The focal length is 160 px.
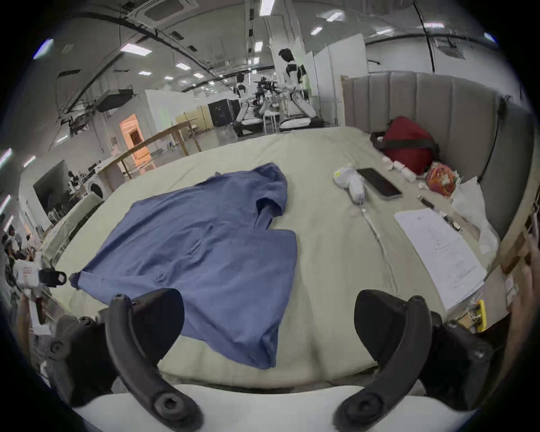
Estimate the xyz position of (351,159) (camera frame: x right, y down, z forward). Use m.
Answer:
(0.275, -0.193, 0.475)

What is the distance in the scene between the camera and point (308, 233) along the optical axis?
0.891 feet

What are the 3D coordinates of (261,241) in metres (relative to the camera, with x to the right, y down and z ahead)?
(-0.015, 0.041, 0.257)

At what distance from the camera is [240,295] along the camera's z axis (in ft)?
0.619

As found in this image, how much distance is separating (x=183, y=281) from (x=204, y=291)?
0.049m

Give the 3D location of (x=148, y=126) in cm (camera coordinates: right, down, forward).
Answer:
(-505.1, -369.2, 465.1)

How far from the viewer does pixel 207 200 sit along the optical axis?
39.4 cm

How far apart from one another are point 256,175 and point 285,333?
0.368m

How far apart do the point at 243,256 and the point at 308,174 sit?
1.007 feet

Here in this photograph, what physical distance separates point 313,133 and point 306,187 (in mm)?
603

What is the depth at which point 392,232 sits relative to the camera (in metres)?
0.230

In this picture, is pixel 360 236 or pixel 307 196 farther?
pixel 307 196

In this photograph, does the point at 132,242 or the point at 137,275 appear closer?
the point at 137,275

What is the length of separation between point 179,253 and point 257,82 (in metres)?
2.392

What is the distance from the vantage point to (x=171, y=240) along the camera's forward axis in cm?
28.8

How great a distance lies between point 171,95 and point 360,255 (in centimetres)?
872.9

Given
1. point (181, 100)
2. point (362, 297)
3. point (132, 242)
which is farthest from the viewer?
point (181, 100)

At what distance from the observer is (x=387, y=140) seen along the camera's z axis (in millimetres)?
424

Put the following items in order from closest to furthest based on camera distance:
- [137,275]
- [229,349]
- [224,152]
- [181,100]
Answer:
[229,349] < [137,275] < [224,152] < [181,100]

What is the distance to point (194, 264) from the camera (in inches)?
9.46

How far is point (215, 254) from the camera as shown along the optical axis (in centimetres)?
25.0

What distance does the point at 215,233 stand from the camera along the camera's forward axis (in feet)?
0.920

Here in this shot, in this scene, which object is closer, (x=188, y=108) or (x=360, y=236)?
(x=360, y=236)
